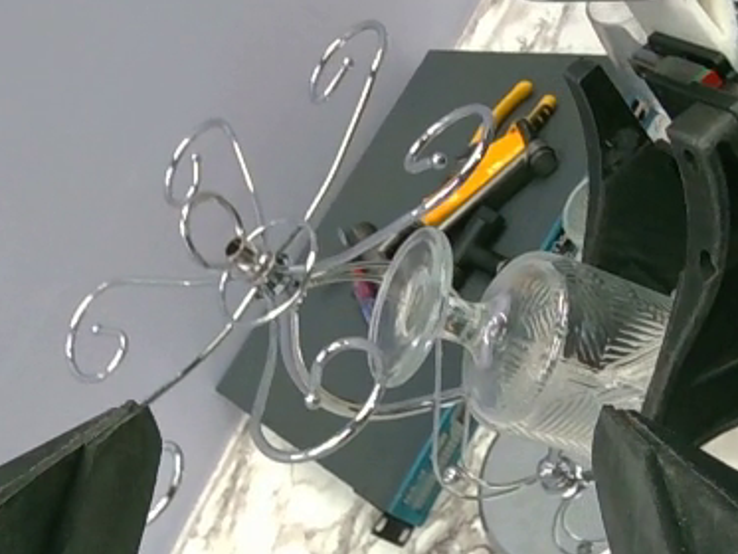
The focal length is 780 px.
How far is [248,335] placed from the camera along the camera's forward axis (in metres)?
0.821

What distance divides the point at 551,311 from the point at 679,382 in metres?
0.048

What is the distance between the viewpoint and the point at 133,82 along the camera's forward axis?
715 millimetres

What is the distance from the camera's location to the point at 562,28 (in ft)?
2.707

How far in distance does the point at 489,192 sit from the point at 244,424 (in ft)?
1.197

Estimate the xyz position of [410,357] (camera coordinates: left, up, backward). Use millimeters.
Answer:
(-15, -28, -267)

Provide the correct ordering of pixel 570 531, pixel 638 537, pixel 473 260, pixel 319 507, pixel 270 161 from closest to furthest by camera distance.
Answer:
1. pixel 638 537
2. pixel 570 531
3. pixel 473 260
4. pixel 319 507
5. pixel 270 161

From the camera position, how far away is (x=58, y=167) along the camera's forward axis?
686 millimetres

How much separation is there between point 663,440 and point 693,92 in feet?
0.462

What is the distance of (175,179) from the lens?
2.471ft

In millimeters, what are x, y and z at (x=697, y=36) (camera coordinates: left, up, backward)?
(-99, 72, -233)

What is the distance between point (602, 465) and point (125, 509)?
90 millimetres

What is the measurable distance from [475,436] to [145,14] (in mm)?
469

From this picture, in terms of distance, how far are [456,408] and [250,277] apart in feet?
1.016

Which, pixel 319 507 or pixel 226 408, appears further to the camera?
pixel 226 408

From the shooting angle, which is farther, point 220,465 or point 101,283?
point 220,465

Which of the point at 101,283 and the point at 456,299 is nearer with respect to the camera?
the point at 456,299

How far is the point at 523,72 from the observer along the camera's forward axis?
756mm

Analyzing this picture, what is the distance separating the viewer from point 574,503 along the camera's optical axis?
0.525 m

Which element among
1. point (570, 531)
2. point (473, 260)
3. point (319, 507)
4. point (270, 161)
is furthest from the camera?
point (270, 161)

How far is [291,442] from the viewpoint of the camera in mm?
701

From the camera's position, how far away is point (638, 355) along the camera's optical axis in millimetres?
262

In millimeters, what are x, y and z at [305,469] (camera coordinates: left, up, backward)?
(60, -184, -733)
